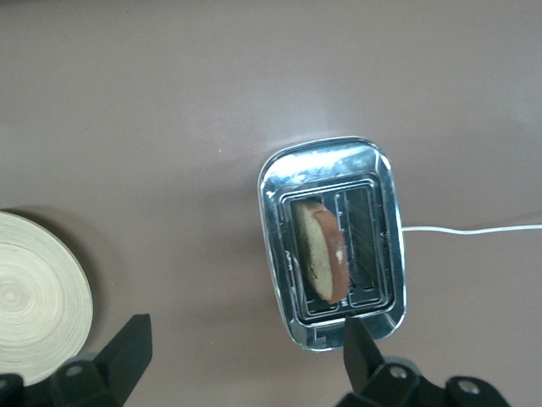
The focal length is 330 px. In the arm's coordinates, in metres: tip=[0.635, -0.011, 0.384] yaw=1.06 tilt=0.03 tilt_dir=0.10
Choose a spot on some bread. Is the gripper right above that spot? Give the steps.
Bread: at (323, 248)
Where the gripper would land: (260, 208)
Error right in the image ≈ 0.065 m
Error up in the image ≈ -0.008 m
Image right, in the arm's axes = (cos(yaw), sin(yaw)) = (cos(1.06), sin(1.06)) = (0.489, 0.872)
Image up, in the arm's axes = (-sin(yaw), cos(yaw)) = (-0.872, 0.489)
Move = error right × image right + error up × image up = 0.065 × (0.489, 0.872) + (-0.008) × (-0.872, 0.489) = (0.039, 0.053) m
Target = tip + move = (0.635, -0.011) + (0.039, 0.053) = (0.674, 0.042) m
Length of the move = √(0.039² + 0.053²) = 0.066 m
Lined up (within 0.02 m)? 0.066 ≥ 0.02, so no
